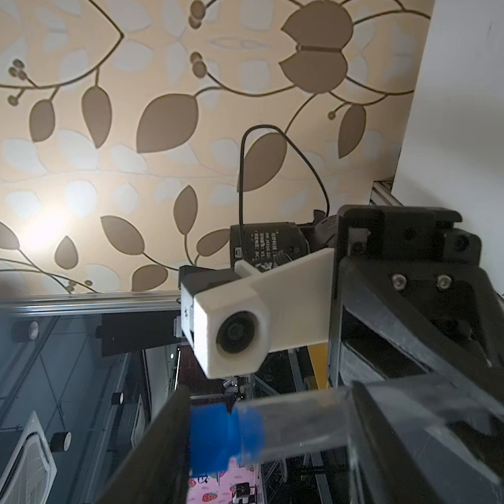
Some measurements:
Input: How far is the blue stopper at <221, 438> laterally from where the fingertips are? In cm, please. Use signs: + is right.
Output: -1.2
